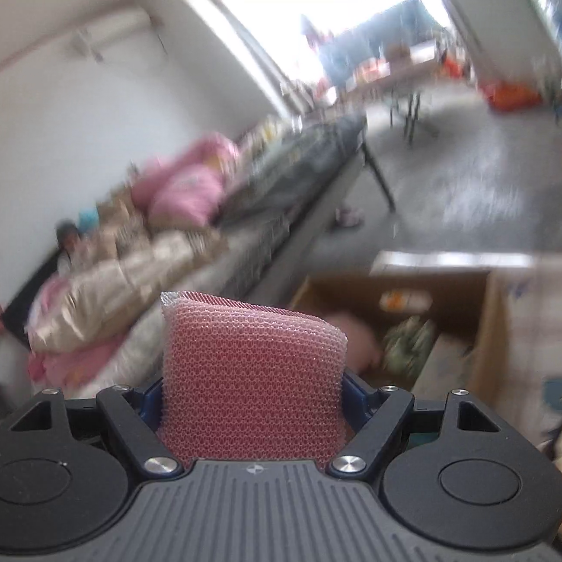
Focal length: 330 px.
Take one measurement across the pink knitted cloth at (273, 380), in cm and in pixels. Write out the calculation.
Physical span ≈ 6.4 cm
Endpoints: (164, 377), (340, 382)
Span in pixels = √((340 - 164)² + (382 - 377)²) = 176 px
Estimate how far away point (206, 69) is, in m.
2.568
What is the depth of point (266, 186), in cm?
88.8
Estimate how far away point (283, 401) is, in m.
0.105
